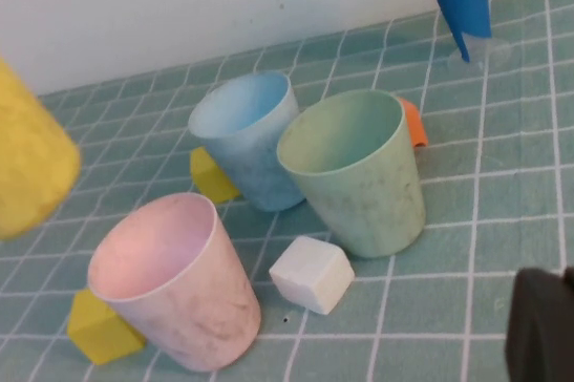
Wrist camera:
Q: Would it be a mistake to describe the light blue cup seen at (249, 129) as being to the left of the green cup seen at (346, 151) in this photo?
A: no
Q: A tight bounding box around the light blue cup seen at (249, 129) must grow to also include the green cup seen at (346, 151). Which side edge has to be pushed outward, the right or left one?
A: right
